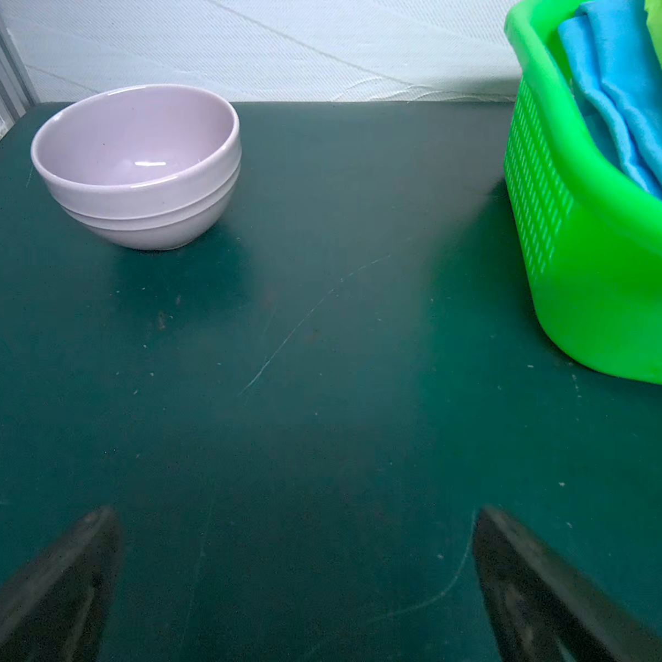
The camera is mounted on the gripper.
(1) My hand camera: how far up or down to the basket at (634, 298) from my aim?
Solution: Up: 3.1 cm.
(2) how to center the jaws on the lilac bowl at (142, 166)? left or right, up or down, how much
Solution: Left: 11.3 cm; up: 6.2 cm.
(3) Looking at the image, does the basket at (634, 298) sit to the right of the end effector? (Y/N)
Solution: Y.
(4) Tell me the along-axis distance from the gripper's tips to the basket at (634, 298).
Solution: ~7.1 cm.
